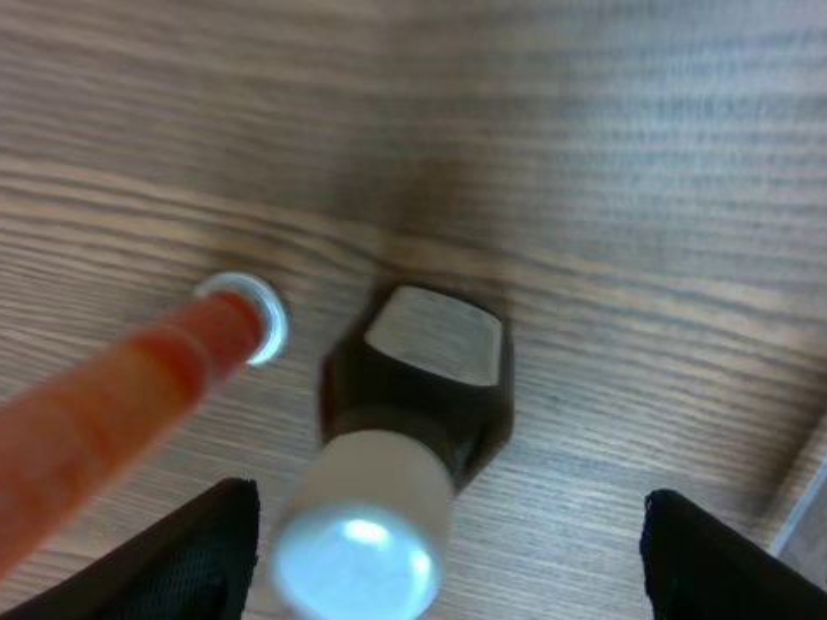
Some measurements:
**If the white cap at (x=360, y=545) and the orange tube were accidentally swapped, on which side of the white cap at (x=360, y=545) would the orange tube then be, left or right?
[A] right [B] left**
A

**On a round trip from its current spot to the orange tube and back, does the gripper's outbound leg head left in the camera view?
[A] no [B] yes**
B

